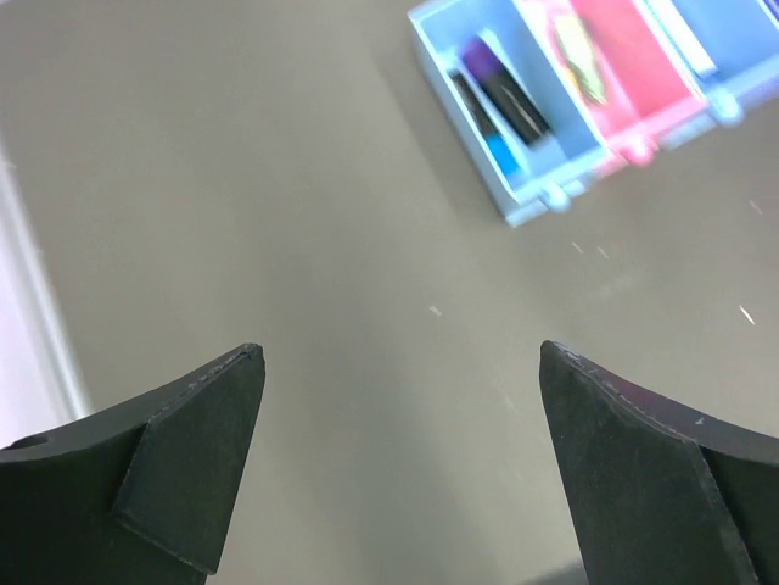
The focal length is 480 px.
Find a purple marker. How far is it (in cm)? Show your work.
Pixel: (499, 85)
Edge pixels: (467, 45), (540, 138)
Apparent size = √((540 − 467)² + (138 − 45)²) = 118 px
Actual size ≈ 10.7 cm
Depth = focal length × actual size ÷ apparent size = 480 × 10.7 ÷ 118 = 43.5 cm
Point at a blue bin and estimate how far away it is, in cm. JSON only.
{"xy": [531, 195], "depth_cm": 35.3}
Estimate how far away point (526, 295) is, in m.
0.40
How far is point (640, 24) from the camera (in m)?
0.35
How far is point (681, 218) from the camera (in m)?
0.40
